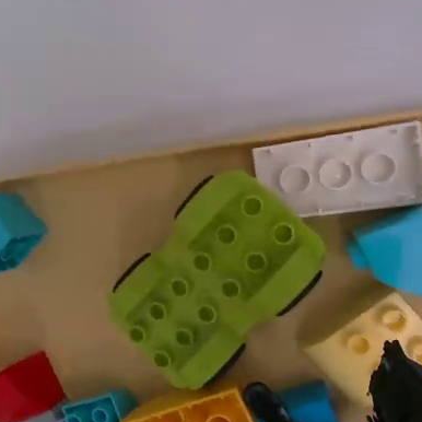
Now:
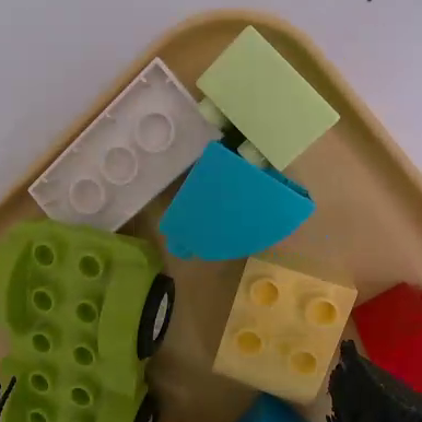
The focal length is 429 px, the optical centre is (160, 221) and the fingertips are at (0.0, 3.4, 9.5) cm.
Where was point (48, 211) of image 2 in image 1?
[257, 172]
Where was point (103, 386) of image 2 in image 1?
[221, 316]
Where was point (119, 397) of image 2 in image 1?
[230, 331]
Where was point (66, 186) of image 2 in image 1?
[281, 163]
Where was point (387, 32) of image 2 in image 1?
out of view
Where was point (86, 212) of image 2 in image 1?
[285, 189]
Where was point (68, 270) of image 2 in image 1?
[262, 226]
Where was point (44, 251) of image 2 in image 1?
[252, 203]
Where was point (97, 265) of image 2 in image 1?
[290, 236]
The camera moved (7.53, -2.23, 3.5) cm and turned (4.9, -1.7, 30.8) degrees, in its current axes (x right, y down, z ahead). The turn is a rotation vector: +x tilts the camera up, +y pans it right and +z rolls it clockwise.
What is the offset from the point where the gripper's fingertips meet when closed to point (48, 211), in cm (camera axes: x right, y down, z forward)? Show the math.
Same point in image 1: (257, 172)
Lens distortion: small
With the camera's turn undone = (257, 172) rotated by (-4.9, 1.7, -30.8) degrees = (240, 161)
Disparity in x = 240 - 48 = 192 px
Pixels from centre = 240 - 160 = 80 px
Depth = (focal length * move right - pixels from centre * move ahead) / disparity = (429 * 7.53 - 80 * 3.5) / 192 = (3230.37 - 280) / 192 = 2950.37 / 192 = 15.4 cm
Right of the camera = (x - centre x) * depth / focal length = (48 - 160) * 15.4 / 429 = -4.0 cm
Down from the camera = (y - centre y) * depth / focal length = (211 - 221) * 15.4 / 429 = -0.4 cm
Offset = (right, down, depth) - fingertips = (-4.0, -0.4, 15.4) - (0.0, 3.4, 9.5) = (-4.0, -3.8, 5.9) cm
Would closing now pinch that exact spot? no
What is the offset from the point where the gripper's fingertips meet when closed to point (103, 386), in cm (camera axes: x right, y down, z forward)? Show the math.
Same point in image 1: (221, 316)
Lens distortion: small
With the camera's turn undone = (221, 316) rotated by (-4.9, 1.7, -30.8) degrees = (286, 305)
Disparity in x = 286 - 103 = 183 px
Pixels from centre = 286 - 160 = 126 px
Depth = (focal length * move right - pixels from centre * move ahead) / disparity = (429 * 7.53 - 126 * 3.5) / 183 = (3230.37 - 441) / 183 = 2789.37 / 183 = 15.2 cm
Right of the camera = (x - centre x) * depth / focal length = (103 - 160) * 15.2 / 429 = -2.0 cm
Down from the camera = (y - centre y) * depth / focal length = (386 - 221) * 15.2 / 429 = 5.8 cm
Offset = (right, down, depth) - fingertips = (-2.0, 5.8, 15.2) - (0.0, 3.4, 9.5) = (-2.0, 2.4, 5.7) cm
Would closing now pinch that exact spot? no
